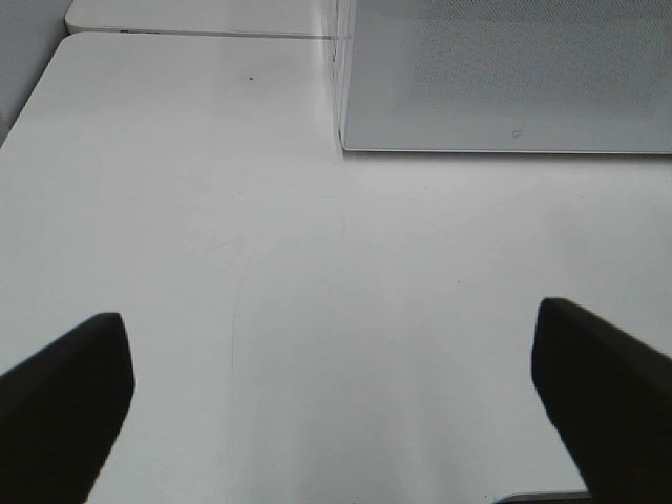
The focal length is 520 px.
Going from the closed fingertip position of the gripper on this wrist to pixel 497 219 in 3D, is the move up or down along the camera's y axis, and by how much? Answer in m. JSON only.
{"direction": "up", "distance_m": 0.040}

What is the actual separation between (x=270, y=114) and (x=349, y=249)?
0.209m

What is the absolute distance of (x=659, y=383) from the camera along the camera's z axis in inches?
3.24

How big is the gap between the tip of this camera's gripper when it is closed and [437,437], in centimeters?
26.1

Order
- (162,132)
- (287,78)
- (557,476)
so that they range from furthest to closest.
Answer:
(287,78)
(162,132)
(557,476)

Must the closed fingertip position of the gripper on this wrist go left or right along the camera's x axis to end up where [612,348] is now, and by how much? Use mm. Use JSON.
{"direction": "right", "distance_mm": 50}

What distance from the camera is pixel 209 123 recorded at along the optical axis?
1.846ft

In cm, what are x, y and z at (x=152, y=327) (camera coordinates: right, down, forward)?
(-13.7, 7.4, 39.3)

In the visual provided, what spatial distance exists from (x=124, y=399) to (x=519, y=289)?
14.73 inches

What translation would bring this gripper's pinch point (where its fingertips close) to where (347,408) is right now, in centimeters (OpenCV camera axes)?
(0.9, 9.2, 23.7)

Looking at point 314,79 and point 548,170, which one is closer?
point 548,170

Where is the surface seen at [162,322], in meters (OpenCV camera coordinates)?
(-0.131, 0.071, 0.396)

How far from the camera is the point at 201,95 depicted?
59.6cm

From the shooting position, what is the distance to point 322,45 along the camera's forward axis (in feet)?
2.242

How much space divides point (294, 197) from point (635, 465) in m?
0.421

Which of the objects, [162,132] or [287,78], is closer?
[162,132]

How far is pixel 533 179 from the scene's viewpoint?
52.5 centimetres

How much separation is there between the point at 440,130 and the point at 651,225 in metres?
0.215

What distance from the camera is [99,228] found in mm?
456

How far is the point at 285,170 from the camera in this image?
0.518 metres

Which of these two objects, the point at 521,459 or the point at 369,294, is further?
the point at 369,294

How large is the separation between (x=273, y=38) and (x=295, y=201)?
30.5 cm

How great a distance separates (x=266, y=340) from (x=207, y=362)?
45 millimetres

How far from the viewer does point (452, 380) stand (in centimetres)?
37.6

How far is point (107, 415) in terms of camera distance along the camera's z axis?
10.9 centimetres

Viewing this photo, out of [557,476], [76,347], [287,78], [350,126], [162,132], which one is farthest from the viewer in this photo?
[287,78]

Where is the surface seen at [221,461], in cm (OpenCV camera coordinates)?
(-7.2, 14.7, 33.1)
